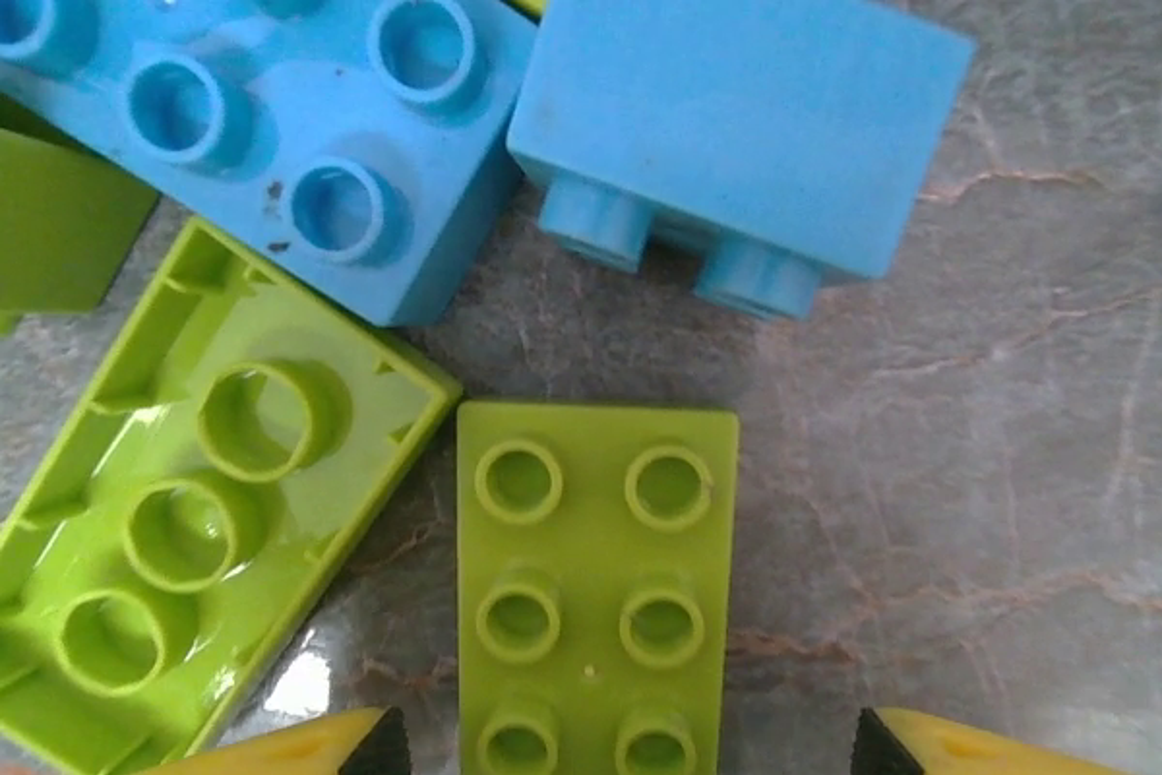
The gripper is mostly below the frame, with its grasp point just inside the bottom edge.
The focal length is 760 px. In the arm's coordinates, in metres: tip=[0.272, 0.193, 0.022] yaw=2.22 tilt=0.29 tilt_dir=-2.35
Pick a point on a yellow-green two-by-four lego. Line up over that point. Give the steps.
Yellow-green two-by-four lego: at (595, 650)
Going straight down, the gripper lands at: (630, 743)
Gap right in the image ≈ -0.004 m
Gap up in the image ≈ 0.013 m
Image right, in the arm's axes = (cos(yaw), sin(yaw)) = (cos(2.22), sin(2.22)) = (-0.605, 0.797)
Image up, in the arm's axes = (-sin(yaw), cos(yaw)) = (-0.797, -0.605)
Move = gap right * image right + gap up * image up = -0.004 * (-0.605, 0.797) + 0.013 * (-0.797, -0.605) = (-0.008, -0.011) m
Target = tip + move = (0.272, 0.193) + (-0.008, -0.011) = (0.264, 0.182) m
Distance to move = sqrt((-0.008)^2 + (-0.011)^2) = 0.014 m
Lined up before moving (within 0.02 m)? 0.014 < 0.02, so yes
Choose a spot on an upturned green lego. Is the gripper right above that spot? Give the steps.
Upturned green lego: at (196, 553)
Going straight down, the gripper lands at: (630, 743)
Gap right in the image ≈ -0.050 m
Gap up in the image ≈ 0.024 m
Image right, in the arm's axes = (cos(yaw), sin(yaw)) = (cos(2.22), sin(2.22)) = (-0.605, 0.797)
Image up, in the arm's axes = (-sin(yaw), cos(yaw)) = (-0.797, -0.605)
Move = gap right * image right + gap up * image up = -0.050 * (-0.605, 0.797) + 0.024 * (-0.797, -0.605) = (0.011, -0.054) m
Target = tip + move = (0.272, 0.193) + (0.011, -0.054) = (0.283, 0.139) m
Distance to move = sqrt(0.011^2 + (-0.054)^2) = 0.055 m
Lined up (within 0.02 m)? 0.055 >= 0.02, so no
